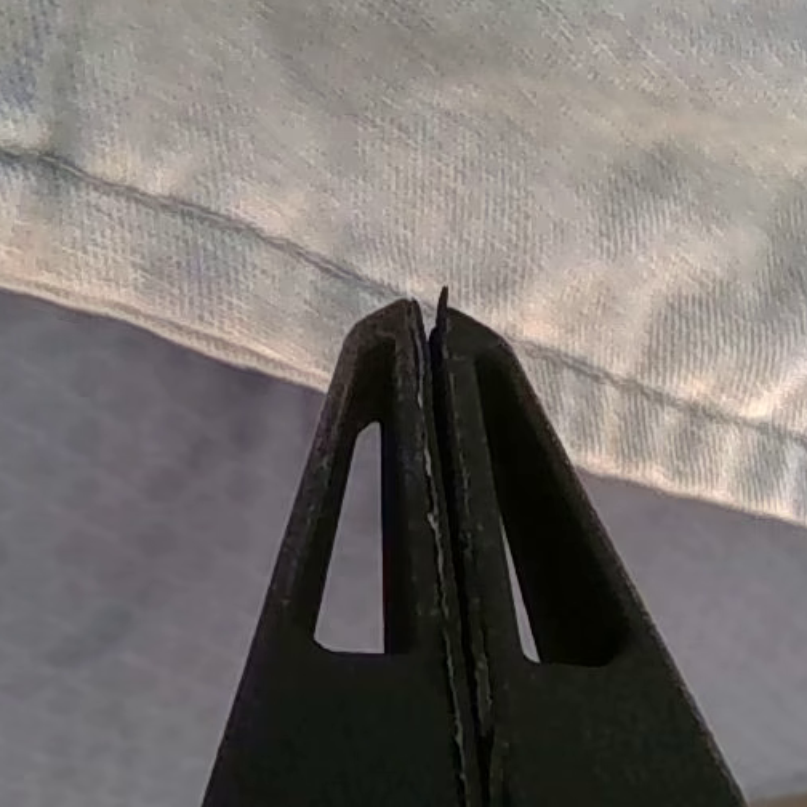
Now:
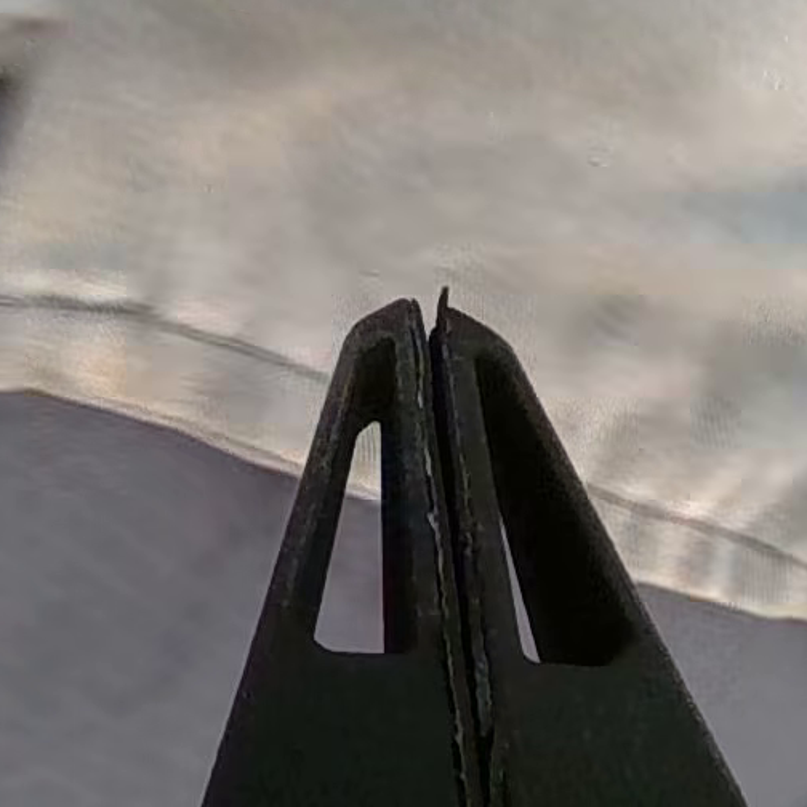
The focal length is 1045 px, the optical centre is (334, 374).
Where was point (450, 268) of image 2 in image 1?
[455, 111]
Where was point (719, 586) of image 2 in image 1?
[787, 501]
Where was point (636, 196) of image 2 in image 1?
[691, 14]
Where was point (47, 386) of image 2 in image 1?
out of view
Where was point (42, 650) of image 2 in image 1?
out of view
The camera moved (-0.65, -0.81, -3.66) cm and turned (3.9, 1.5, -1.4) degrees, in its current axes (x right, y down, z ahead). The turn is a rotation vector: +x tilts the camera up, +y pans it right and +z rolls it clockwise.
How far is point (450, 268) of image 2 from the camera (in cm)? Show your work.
In image 1: (455, 111)
Lens distortion: small
With the camera's turn undone = (455, 111) rotated by (-3.9, -1.5, 1.4) degrees = (431, 189)
Shift in y = 189 − 268 = -79 px
Pixels from centre = 189 − 374 = -185 px
Depth = (focal length × move down − pixels from centre × move ahead) / shift = (1045 × (-0.81) − (-185) × (-3.66)) / (-79) = (-846.45 − 677.1) / (-79) = -1523.55 / (-79) = 19.3 cm
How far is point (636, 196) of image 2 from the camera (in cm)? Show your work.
In image 1: (691, 14)
Lens distortion: small
With the camera's turn undone = (691, 14) rotated by (-3.9, -1.5, 1.4) degrees = (661, 103)
Shift in y = 103 − 196 = -93 px
Pixels from centre = 103 − 374 = -271 px
Depth = (focal length × move down − pixels from centre × move ahead) / shift = (1045 × (-0.81) − (-271) × (-3.66)) / (-93) = (-846.45 − 991.86) / (-93) = -1838.31 / (-93) = 19.8 cm
